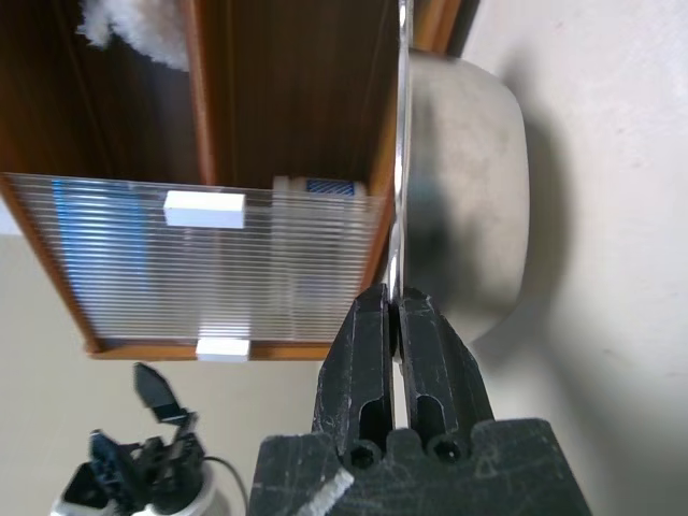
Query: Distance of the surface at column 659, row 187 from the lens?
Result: The scene depth at the surface at column 659, row 187 is 116 millimeters.
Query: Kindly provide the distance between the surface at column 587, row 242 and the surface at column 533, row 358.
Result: A straight line from the surface at column 587, row 242 to the surface at column 533, row 358 would be 53 millimeters long.
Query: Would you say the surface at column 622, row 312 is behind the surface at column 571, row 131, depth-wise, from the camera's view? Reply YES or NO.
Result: NO
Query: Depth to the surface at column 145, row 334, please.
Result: The surface at column 145, row 334 sits 483 millimeters from the camera.
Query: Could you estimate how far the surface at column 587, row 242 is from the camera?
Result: The estimated depth of the surface at column 587, row 242 from the camera is 143 millimeters.
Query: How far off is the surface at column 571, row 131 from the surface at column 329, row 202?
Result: Straight-line distance, the surface at column 329, row 202 to the surface at column 571, row 131: 244 millimeters.
